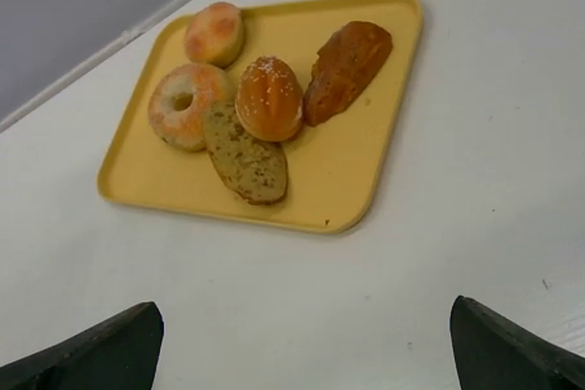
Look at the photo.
Q1. Someone sees this photo reflected in a mirror. Which half, right or left, should they look at to find the donut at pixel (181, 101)?
A1. Right.

Q2. One person says the bun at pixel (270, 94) is left of the donut in the camera view; another says right. Which word did the correct person use: right or left?
A2. Right.

